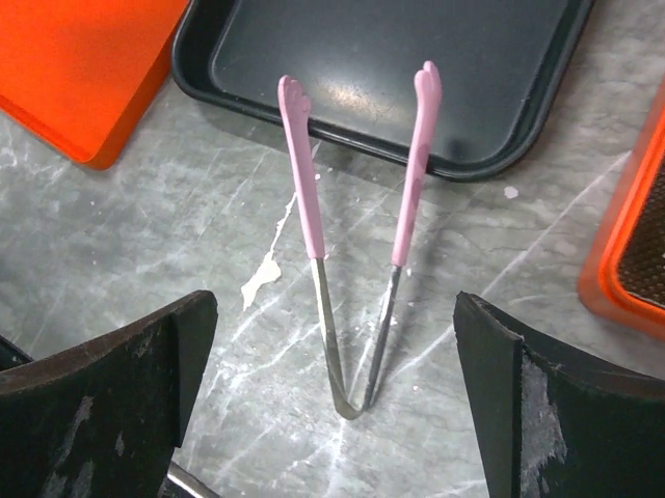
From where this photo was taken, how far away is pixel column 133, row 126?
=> 33.1 cm
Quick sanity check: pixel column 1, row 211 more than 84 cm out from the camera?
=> No
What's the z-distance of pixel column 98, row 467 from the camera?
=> 8.7 cm
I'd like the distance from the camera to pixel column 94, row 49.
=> 35.9 cm
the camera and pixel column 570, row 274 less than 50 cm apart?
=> Yes
